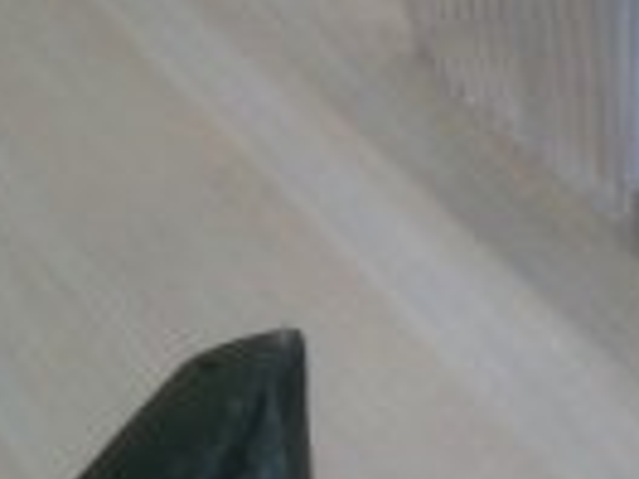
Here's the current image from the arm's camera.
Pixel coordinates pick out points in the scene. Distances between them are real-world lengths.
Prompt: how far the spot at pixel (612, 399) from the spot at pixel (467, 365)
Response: Estimated: 3.2 centimeters.

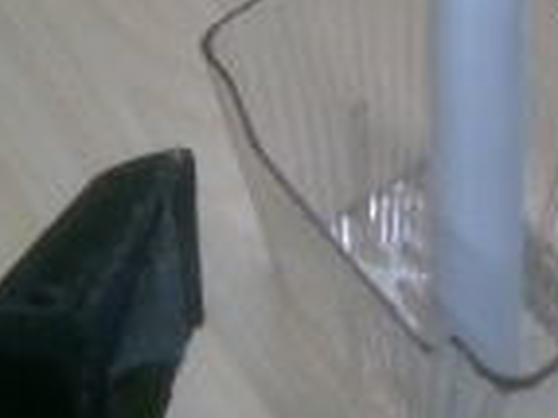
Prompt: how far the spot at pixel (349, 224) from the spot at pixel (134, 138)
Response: Estimated: 8.8 centimeters.

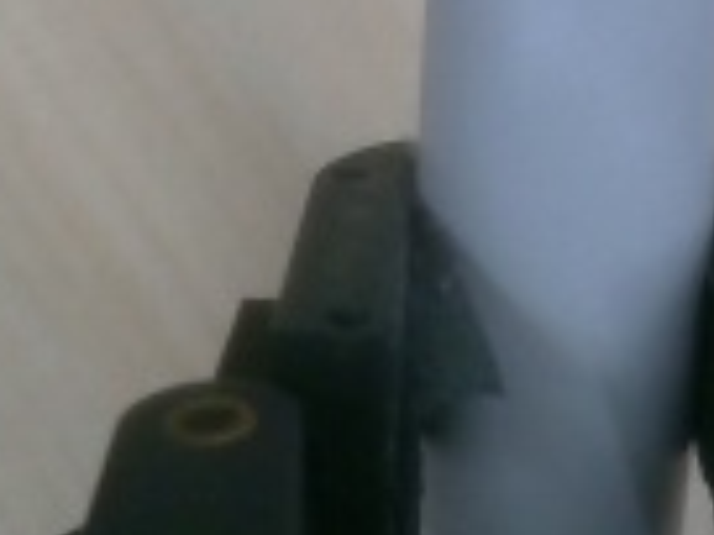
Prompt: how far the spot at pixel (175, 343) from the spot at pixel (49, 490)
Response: Estimated: 2.8 centimeters.

